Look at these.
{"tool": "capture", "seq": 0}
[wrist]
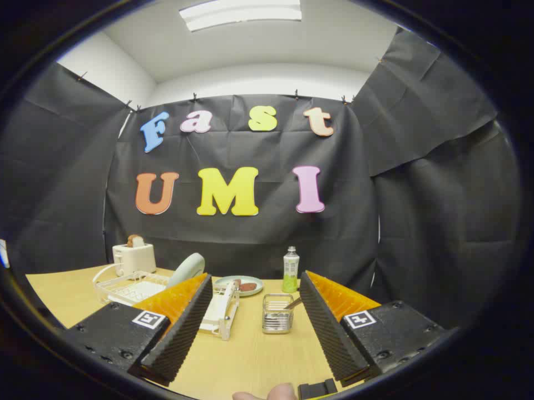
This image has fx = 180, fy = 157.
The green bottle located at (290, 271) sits 58 centimeters from the camera.
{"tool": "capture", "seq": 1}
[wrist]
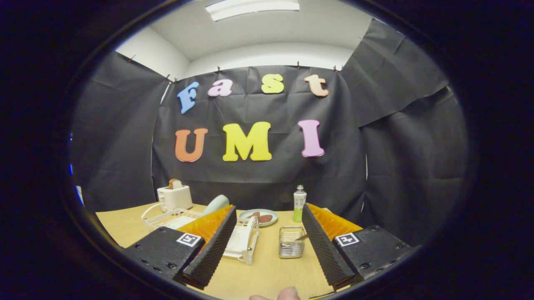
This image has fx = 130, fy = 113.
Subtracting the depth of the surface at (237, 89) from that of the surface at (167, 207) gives -47 centimeters.
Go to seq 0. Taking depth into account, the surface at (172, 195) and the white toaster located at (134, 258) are 47 centimeters apart.
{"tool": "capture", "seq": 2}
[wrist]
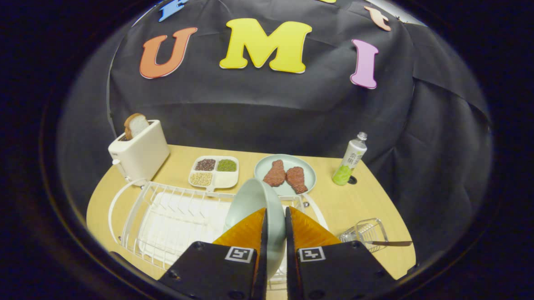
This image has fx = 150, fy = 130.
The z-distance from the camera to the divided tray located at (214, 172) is 44 centimeters.
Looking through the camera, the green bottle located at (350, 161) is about 37 centimeters away.
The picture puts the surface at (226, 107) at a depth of 54 centimeters.
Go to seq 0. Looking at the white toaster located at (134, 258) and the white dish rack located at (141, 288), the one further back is the white toaster.
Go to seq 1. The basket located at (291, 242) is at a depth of 26 centimeters.
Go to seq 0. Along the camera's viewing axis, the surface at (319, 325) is 8 centimeters out.
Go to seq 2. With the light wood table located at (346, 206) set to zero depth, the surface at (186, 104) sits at 16 centimeters.
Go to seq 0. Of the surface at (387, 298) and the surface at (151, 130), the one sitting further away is the surface at (151, 130).
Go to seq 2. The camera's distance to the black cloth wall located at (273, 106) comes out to 55 centimeters.
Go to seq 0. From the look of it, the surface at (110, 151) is 81 centimeters from the camera.
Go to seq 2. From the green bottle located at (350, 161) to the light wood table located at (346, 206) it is 15 centimeters.
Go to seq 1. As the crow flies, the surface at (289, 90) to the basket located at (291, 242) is 107 centimeters.
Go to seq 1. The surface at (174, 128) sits 88 centimeters from the camera.
